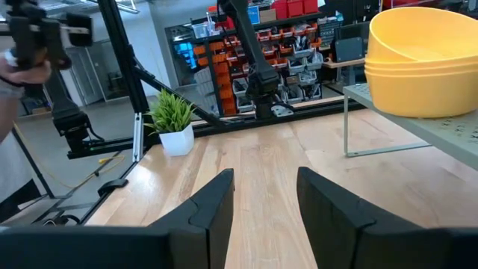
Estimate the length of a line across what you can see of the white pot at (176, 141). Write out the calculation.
Physical size ≈ 7.9 cm
Edge pixels: (163, 147), (193, 137)
Size in the image = √((193 − 163)² + (147 − 137)²) = 32 px
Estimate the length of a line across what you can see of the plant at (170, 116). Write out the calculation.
Physical size ≈ 10.0 cm
Edge pixels: (150, 109), (189, 123)
Size in the image = √((189 − 150)² + (123 − 109)²) = 41 px
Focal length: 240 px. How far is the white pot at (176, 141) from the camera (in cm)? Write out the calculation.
Distance = focal length × physical size ÷ size in the image = 240 × 7.9 ÷ 32 = 59.2 cm
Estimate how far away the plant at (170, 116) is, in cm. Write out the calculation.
Distance = focal length × physical size ÷ size in the image = 240 × 10.0 ÷ 41 = 58.5 cm
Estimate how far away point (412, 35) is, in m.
0.28
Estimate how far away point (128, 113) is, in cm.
444.7
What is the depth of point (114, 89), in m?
4.51
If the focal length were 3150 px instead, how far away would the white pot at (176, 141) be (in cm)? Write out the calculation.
Distance = focal length × physical size ÷ size in the image = 3150 × 7.9 ÷ 32 = 777.7 cm
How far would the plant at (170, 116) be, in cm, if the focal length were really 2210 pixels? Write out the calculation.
Distance = focal length × physical size ÷ size in the image = 2210 × 10.0 ÷ 41 = 539.0 cm
